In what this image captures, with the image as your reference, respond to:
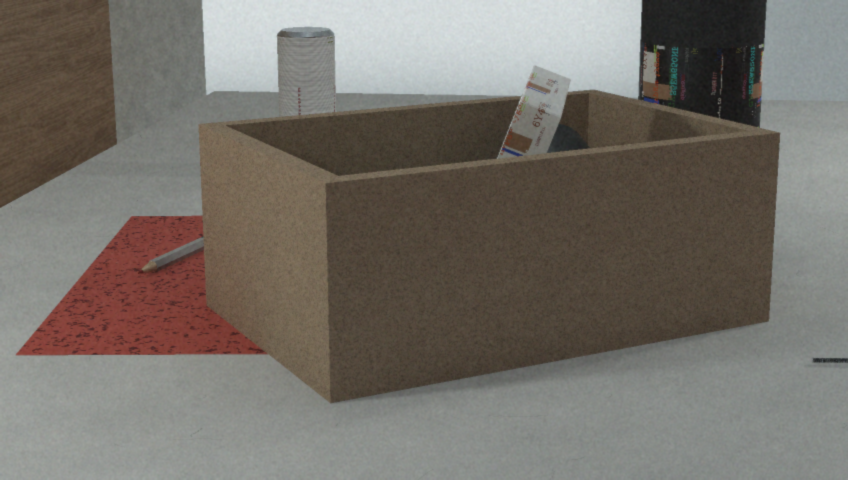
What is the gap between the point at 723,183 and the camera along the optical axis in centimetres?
84.9

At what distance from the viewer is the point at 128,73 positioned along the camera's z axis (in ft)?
19.192

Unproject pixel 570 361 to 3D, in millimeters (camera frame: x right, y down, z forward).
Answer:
(85, 70, 822)

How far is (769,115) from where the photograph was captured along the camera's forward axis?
1635 millimetres

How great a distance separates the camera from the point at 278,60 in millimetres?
1302

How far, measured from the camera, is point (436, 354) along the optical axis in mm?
782

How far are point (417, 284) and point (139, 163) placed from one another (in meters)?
0.681

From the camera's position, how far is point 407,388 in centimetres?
77.8

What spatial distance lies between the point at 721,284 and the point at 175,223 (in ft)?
1.556

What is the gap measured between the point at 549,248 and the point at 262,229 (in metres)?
0.165

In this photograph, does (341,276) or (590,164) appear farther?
(590,164)

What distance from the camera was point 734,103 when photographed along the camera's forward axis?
0.996m

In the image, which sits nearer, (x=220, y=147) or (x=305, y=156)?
(x=220, y=147)

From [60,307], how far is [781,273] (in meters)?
0.493

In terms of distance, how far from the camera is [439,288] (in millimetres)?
773

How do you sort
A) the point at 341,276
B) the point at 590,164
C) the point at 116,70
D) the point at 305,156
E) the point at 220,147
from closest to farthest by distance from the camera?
the point at 341,276
the point at 590,164
the point at 220,147
the point at 305,156
the point at 116,70

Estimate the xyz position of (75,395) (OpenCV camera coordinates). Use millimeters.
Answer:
(-189, 84, 772)

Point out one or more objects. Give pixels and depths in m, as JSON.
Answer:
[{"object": "pencil", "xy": [173, 256], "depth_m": 1.022}]
